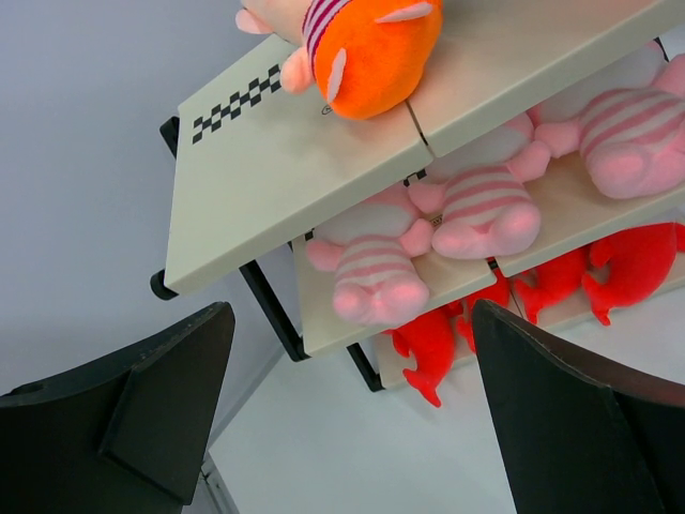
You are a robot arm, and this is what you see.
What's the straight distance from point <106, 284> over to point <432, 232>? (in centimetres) 44.5 cm
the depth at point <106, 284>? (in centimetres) 56.7 cm
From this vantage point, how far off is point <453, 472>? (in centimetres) 56.2 cm
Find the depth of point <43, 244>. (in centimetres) 49.8 cm
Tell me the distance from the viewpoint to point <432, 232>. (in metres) 0.423 m
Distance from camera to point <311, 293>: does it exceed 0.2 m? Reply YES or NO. YES
